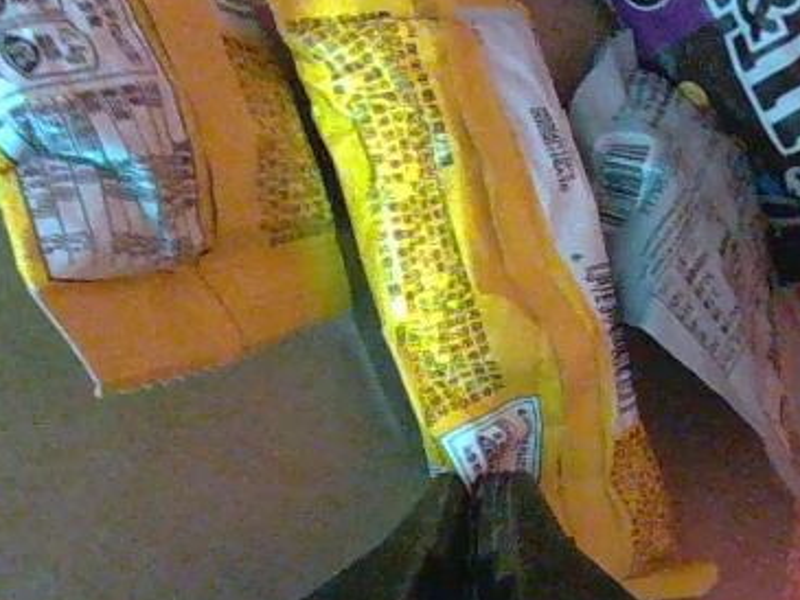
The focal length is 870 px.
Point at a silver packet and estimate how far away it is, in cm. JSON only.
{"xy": [700, 259], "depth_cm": 16.7}
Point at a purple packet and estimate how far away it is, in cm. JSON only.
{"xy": [766, 7], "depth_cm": 17.2}
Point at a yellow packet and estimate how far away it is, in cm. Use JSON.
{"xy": [470, 248], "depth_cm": 13.2}
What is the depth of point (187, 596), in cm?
12.4
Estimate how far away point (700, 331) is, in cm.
16.3
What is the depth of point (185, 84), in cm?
11.6
